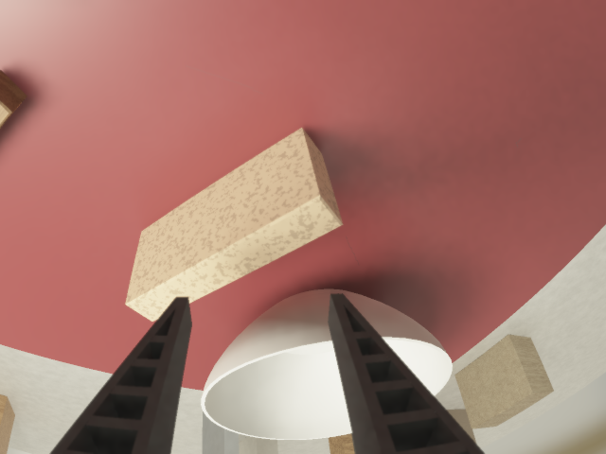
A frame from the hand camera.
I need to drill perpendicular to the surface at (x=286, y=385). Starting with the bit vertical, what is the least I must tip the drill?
52 deg.
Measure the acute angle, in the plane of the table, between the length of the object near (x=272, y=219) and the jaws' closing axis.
35 deg.
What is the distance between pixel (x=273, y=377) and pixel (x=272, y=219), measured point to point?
18.3 cm.
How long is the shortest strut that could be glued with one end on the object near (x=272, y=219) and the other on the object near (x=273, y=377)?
4.1 cm.
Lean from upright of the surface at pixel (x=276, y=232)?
90 deg.
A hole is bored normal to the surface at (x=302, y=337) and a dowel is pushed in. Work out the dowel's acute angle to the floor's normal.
78 deg.
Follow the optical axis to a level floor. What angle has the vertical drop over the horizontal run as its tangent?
46 deg.
